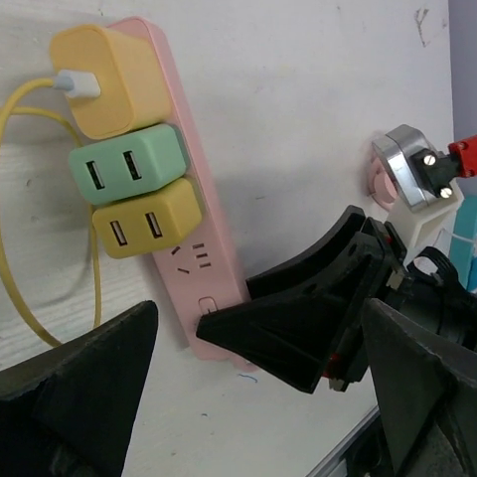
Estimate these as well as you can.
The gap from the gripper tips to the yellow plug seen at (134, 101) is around 0.10 m.
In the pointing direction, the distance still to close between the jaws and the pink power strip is 0.06 m.
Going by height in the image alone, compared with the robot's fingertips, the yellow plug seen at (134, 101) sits higher.
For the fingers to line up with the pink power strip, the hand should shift 0.04 m to the left.
